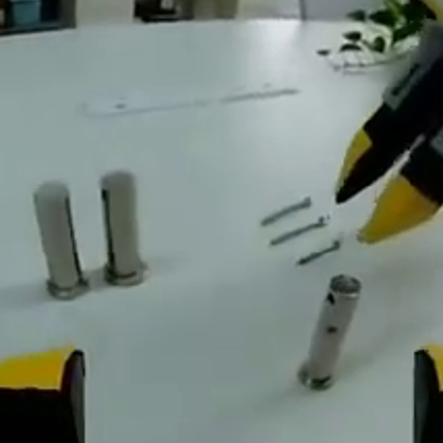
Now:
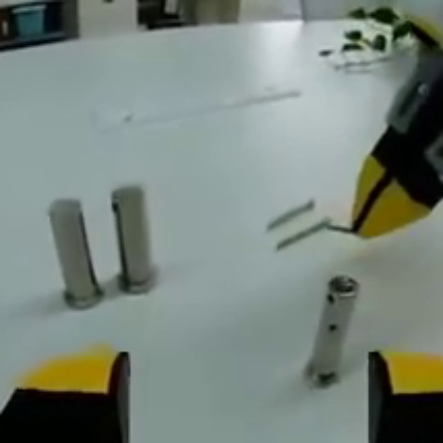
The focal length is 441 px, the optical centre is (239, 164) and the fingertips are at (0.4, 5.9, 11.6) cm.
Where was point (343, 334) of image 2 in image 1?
[342, 336]
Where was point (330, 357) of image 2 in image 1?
[326, 359]
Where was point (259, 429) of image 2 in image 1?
[247, 431]
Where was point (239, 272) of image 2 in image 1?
[230, 268]
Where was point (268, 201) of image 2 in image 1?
[262, 197]
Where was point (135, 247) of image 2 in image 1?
[123, 237]
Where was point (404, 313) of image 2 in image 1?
[407, 316]
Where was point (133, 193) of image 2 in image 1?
[123, 181]
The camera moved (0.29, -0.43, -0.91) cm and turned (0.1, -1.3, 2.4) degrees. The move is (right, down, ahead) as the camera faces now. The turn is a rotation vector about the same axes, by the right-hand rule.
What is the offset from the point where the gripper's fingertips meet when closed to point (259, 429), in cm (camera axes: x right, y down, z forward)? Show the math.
In image 1: (247, 431)
Lens distortion: too large to triangulate
Estimated depth ≈ 17.7 cm
Right of the camera ≈ 0.9 cm
Down from the camera ≈ 12.3 cm
From the fingertips = (right, down, depth) - fingertips = (0.9, 12.3, 17.7) - (0.4, 5.9, 11.6) = (0.5, 6.4, 6.1) cm
Would closing now pinch that exact spot? no
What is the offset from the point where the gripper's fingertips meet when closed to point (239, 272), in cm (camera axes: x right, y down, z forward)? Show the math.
In image 1: (230, 268)
Lens distortion: small
Corrected for the turn = (230, 268) rotated by (-0.1, 1.3, -2.4) degrees = (244, 269)
Disparity in x = 244 - 239 = 5 px, too small to triangulate
Estimated depth ≈ 28.2 cm
Right of the camera ≈ 0.0 cm
Down from the camera ≈ 7.1 cm
From the fingertips = (right, down, depth) - fingertips = (0.0, 7.1, 28.2) - (0.4, 5.9, 11.6) = (-0.4, 1.2, 16.6) cm
Would closing now pinch that exact spot? no
